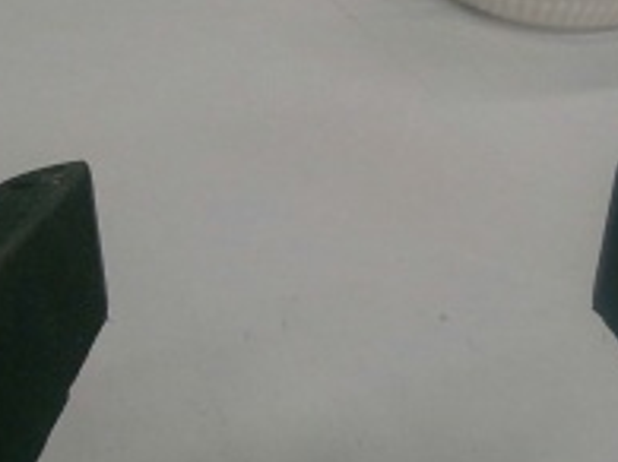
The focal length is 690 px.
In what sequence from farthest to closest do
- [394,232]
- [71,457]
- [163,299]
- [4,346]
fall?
1. [394,232]
2. [163,299]
3. [71,457]
4. [4,346]

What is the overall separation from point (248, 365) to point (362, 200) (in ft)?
0.24

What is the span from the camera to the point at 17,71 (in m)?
0.25

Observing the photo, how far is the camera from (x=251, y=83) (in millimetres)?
262

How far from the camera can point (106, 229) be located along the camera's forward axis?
194 millimetres

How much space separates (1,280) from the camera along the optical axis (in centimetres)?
7.8

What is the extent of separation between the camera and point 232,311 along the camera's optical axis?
0.17 metres

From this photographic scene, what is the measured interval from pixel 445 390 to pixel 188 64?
0.549 ft

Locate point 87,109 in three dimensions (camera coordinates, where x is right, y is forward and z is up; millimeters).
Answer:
(-76, 239, 42)

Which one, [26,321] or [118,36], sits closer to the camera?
[26,321]

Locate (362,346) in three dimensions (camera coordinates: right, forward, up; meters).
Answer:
(0.013, 0.171, -0.029)

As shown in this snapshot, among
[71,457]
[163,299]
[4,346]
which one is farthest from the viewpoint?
[163,299]

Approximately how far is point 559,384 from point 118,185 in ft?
0.45

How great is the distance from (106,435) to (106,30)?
192 millimetres

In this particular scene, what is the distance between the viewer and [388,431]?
0.500ft

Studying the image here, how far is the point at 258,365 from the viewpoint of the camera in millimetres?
163

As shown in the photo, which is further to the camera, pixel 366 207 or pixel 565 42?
pixel 565 42

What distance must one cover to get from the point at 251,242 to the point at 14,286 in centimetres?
11.7

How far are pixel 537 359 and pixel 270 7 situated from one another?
210mm

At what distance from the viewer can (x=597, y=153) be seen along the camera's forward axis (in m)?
0.25

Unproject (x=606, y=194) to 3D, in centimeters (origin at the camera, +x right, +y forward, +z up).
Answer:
(10.0, 23.0, 1.2)

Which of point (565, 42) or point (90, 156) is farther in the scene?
point (565, 42)

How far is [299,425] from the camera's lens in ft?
0.50
